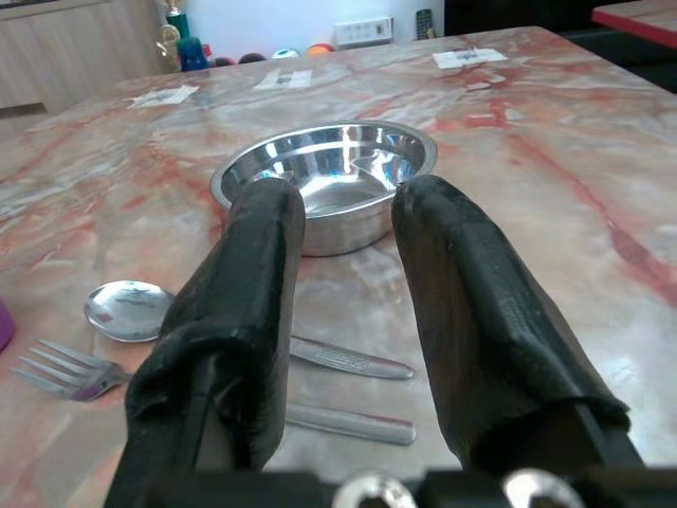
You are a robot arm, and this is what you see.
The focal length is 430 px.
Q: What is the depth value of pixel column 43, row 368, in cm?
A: 21.2 cm.
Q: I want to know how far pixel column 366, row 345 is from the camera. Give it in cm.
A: 19.7 cm.
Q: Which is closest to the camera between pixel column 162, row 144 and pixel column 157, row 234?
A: Pixel column 157, row 234.
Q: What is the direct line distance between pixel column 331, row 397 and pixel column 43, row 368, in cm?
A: 14.8 cm.
